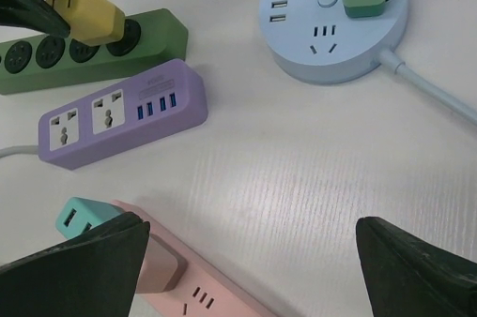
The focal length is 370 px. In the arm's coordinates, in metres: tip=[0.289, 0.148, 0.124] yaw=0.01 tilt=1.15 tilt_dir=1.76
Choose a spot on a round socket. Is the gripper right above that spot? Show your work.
Round socket: pixel (18, 57)
Going straight down, the gripper lands at: (313, 243)
Error right in the picture: about -0.291 m
Error up in the picture: about 0.189 m
Picture right, in the arm's axes = (cos(yaw), sin(yaw)) = (cos(0.01), sin(0.01)) = (1.000, 0.010)
Picture up, in the arm's axes = (-sin(yaw), cos(yaw)) = (-0.010, 1.000)
Move = error right * picture right + error up * picture up = -0.291 * (1.000, 0.010) + 0.189 * (-0.010, 1.000) = (-0.293, 0.186) m
Goal = tip + move = (0.289, 0.148) + (-0.293, 0.186) = (-0.004, 0.334) m
Distance to move = sqrt((-0.293)^2 + 0.186^2) = 0.347 m
Lined up (within 0.02 m)? 0.347 >= 0.02, so no
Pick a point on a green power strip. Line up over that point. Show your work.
Green power strip: pixel (40, 62)
Going straight down, the gripper lands at: (313, 243)
Error right in the picture: about -0.257 m
Error up in the picture: about 0.177 m
Picture right, in the arm's axes = (cos(yaw), sin(yaw)) = (cos(0.01), sin(0.01)) = (1.000, 0.010)
Picture up, in the arm's axes = (-sin(yaw), cos(yaw)) = (-0.010, 1.000)
Move = error right * picture right + error up * picture up = -0.257 * (1.000, 0.010) + 0.177 * (-0.010, 1.000) = (-0.259, 0.174) m
Goal = tip + move = (0.289, 0.148) + (-0.259, 0.174) = (0.030, 0.322) m
Distance to move = sqrt((-0.259)^2 + 0.174^2) = 0.312 m
Lined up before the move (within 0.02 m)? 0.312 >= 0.02, so no
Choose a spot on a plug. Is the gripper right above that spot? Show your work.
Plug: pixel (97, 22)
Going straight down, the gripper lands at: (313, 243)
Error right in the picture: about -0.144 m
Error up in the picture: about 0.161 m
Picture right, in the arm's axes = (cos(yaw), sin(yaw)) = (cos(0.01), sin(0.01)) = (1.000, 0.010)
Picture up, in the arm's axes = (-sin(yaw), cos(yaw)) = (-0.010, 1.000)
Move = error right * picture right + error up * picture up = -0.144 * (1.000, 0.010) + 0.161 * (-0.010, 1.000) = (-0.146, 0.160) m
Goal = tip + move = (0.289, 0.148) + (-0.146, 0.160) = (0.143, 0.308) m
Distance to move = sqrt((-0.146)^2 + 0.160^2) = 0.217 m
Lined up (within 0.02 m)? 0.217 >= 0.02, so no
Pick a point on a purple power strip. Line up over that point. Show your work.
Purple power strip: pixel (158, 104)
Going straight down, the gripper lands at: (313, 243)
Error right in the picture: about -0.115 m
Error up in the picture: about 0.109 m
Picture right, in the arm's axes = (cos(yaw), sin(yaw)) = (cos(0.01), sin(0.01)) = (1.000, 0.010)
Picture up, in the arm's axes = (-sin(yaw), cos(yaw)) = (-0.010, 1.000)
Move = error right * picture right + error up * picture up = -0.115 * (1.000, 0.010) + 0.109 * (-0.010, 1.000) = (-0.116, 0.108) m
Goal = tip + move = (0.289, 0.148) + (-0.116, 0.108) = (0.173, 0.256) m
Distance to move = sqrt((-0.116)^2 + 0.108^2) = 0.158 m
Lined up before the move (within 0.02 m)? 0.158 >= 0.02, so no
